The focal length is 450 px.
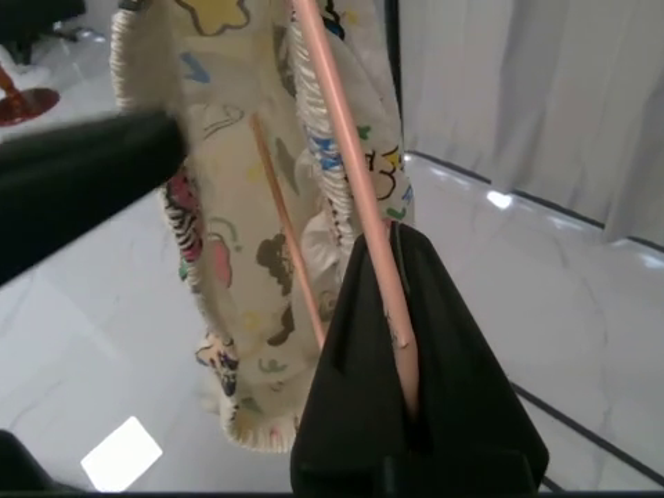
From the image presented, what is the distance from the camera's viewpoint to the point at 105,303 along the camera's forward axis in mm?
1529

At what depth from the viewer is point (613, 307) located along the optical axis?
125.1 cm

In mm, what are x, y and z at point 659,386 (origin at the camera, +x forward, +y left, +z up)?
(1086, -831, -350)

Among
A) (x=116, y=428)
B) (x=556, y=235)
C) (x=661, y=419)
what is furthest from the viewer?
(x=556, y=235)

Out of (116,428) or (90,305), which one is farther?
(90,305)

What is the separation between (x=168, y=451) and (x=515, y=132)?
1.41 m

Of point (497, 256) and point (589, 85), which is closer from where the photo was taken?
point (589, 85)

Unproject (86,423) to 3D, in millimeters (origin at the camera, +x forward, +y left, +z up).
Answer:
(1247, 676, -483)

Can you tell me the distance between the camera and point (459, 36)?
4.474ft

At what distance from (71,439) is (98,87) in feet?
7.05

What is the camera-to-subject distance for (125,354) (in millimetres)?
1384

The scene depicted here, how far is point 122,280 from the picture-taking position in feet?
5.21

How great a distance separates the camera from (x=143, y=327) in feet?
4.74

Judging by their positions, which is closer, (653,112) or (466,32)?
(653,112)

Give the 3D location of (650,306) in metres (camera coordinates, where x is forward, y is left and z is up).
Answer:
(1.237, -0.920, -0.165)

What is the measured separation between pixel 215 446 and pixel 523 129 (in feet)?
4.32

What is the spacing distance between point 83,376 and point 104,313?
0.23 meters

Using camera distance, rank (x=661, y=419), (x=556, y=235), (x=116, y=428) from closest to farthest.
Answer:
(x=661, y=419), (x=116, y=428), (x=556, y=235)

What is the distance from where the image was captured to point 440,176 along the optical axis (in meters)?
1.73

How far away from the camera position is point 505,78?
4.409 feet

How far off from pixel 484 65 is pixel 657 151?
55.2 centimetres

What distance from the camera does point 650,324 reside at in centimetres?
119.9

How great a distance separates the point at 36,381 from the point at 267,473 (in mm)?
788
